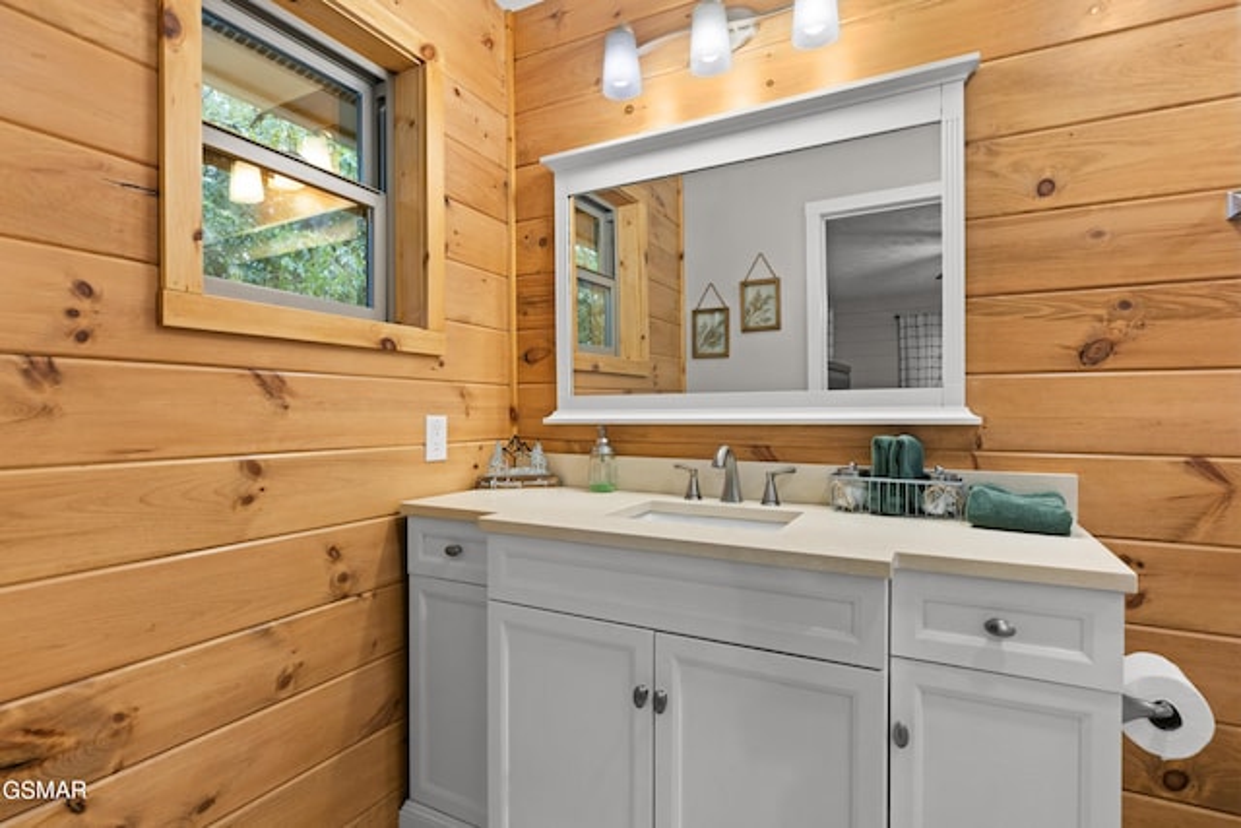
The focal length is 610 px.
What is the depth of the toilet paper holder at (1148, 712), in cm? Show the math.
Edge pixels: (1121, 709), (1181, 717)
Actual size ≈ 9.3 cm
Size in pixels = √((1181 - 1121)² + (717 - 709)²) = 61 px
Distance = focal length × actual size / size in pixels = 610 × 9.3 / 61 = 93.0 cm
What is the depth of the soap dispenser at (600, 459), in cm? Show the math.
Edge pixels: (602, 425), (602, 492)
Actual size ≈ 19.6 cm
Size in pixels = 492 - 425 = 67 px
Distance = focal length × actual size / size in pixels = 610 × 19.6 / 67 = 178.4 cm
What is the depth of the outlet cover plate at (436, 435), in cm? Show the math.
Edge pixels: (436, 414), (436, 462)
Actual size ≈ 13.3 cm
Size in pixels = 462 - 414 = 48 px
Distance = focal length × actual size / size in pixels = 610 × 13.3 / 48 = 169.0 cm
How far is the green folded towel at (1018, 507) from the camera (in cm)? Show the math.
Edge pixels: (964, 504), (1073, 516)
Actual size ≈ 20.8 cm
Size in pixels = √((1073 - 964)² + (516 - 504)²) = 110 px
Distance = focal length × actual size / size in pixels = 610 × 20.8 / 110 = 115.3 cm
